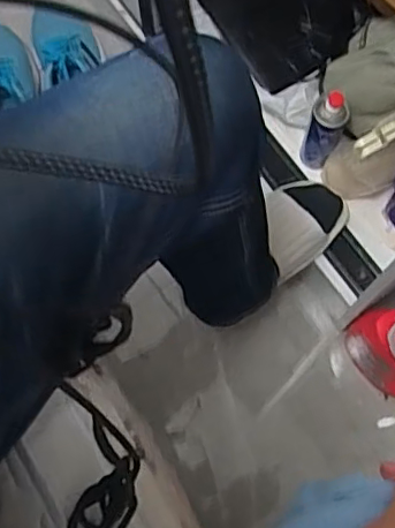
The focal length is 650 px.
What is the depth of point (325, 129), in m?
0.894
